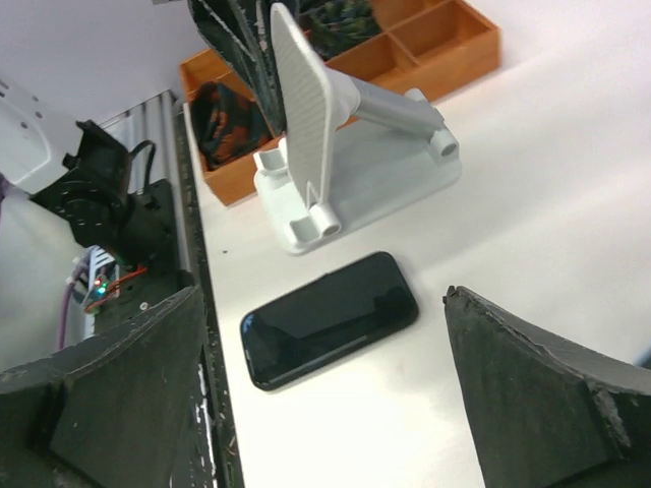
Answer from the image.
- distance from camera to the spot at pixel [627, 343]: 297 mm
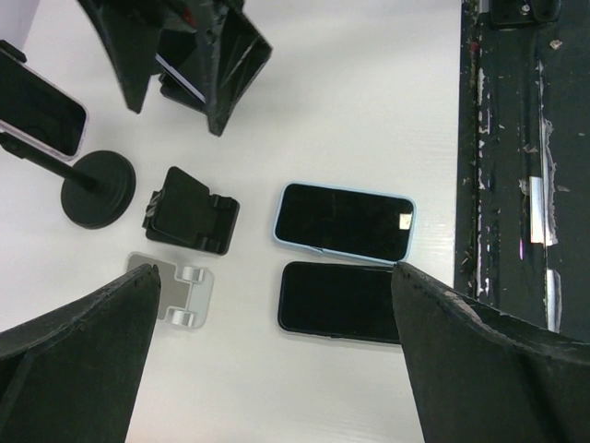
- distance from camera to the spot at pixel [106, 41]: 304 mm
